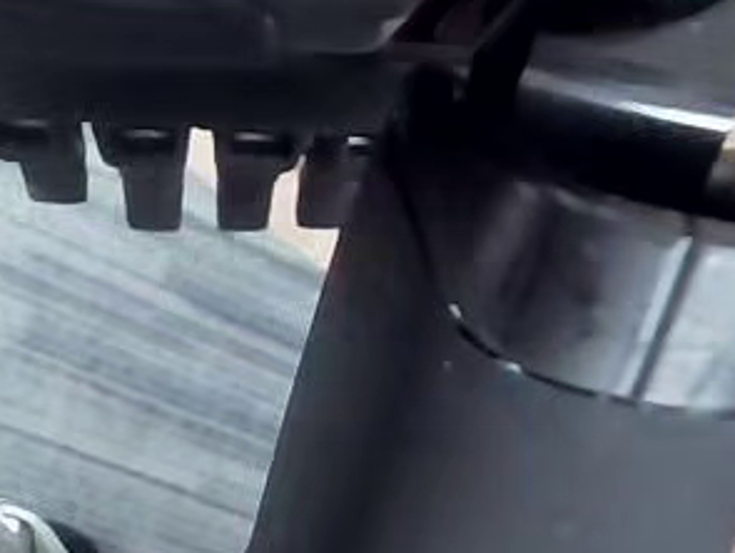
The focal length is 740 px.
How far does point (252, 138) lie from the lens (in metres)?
0.110

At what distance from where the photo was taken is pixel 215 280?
1.786ft

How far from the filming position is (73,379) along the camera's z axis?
472 mm

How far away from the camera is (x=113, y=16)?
56 mm

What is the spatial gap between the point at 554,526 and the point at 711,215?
2.2cm

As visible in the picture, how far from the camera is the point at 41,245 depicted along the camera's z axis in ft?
1.610

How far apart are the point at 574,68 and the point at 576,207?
15 millimetres

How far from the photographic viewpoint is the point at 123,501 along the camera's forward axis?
0.462m

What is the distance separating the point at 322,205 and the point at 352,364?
8.6 centimetres

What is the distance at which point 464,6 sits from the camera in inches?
2.30

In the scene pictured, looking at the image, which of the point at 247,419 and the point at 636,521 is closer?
the point at 636,521

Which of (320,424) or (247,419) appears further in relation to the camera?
(247,419)

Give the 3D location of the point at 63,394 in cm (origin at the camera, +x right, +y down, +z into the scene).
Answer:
(-20.2, 7.8, 46.6)

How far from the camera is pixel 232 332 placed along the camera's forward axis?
0.537 metres

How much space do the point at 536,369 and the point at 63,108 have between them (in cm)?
6.8

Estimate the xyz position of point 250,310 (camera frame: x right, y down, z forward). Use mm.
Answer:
(-89, 25, 550)

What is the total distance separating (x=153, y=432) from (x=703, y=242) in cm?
48.6

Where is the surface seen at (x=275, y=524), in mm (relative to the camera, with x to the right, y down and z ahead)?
(-7, 19, 57)

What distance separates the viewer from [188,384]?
509mm

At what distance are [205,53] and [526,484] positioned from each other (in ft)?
0.145

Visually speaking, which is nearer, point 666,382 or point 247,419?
point 666,382
